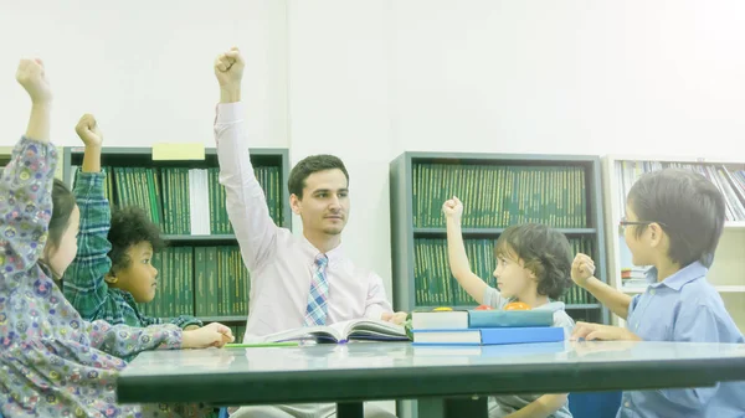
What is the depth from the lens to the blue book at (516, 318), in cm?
130.4
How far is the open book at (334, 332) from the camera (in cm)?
165.1
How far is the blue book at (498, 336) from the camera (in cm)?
130.5
